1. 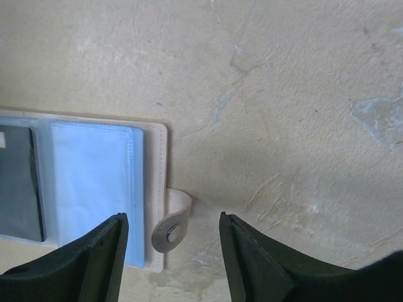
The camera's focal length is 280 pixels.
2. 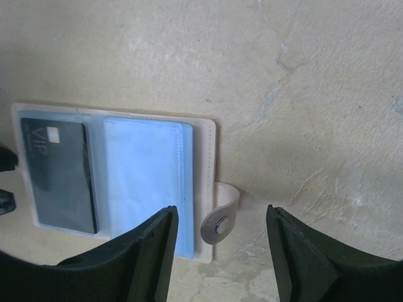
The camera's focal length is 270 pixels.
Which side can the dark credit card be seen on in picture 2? left
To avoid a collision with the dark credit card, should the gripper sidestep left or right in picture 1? right
